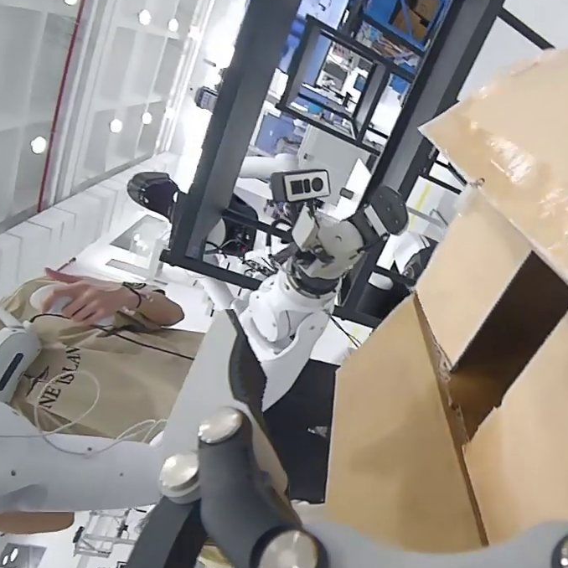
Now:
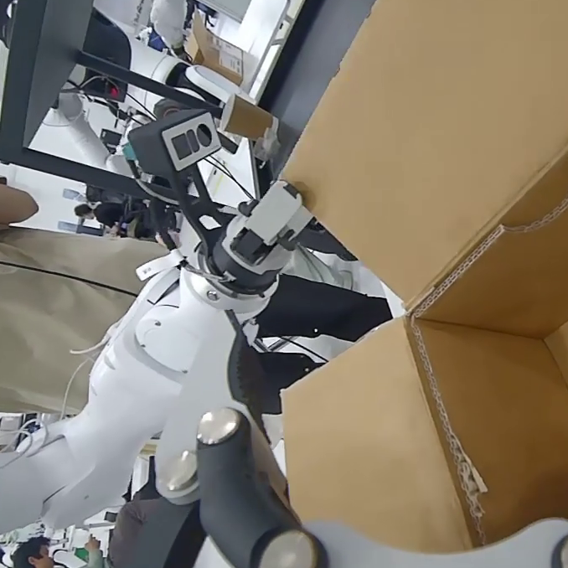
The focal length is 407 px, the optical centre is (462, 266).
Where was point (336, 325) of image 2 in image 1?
hidden
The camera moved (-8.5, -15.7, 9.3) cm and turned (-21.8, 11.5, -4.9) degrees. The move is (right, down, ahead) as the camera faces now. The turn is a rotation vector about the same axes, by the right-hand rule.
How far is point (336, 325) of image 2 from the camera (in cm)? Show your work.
Same point in image 1: hidden, so can't triangulate
Depth ≈ 101.4 cm
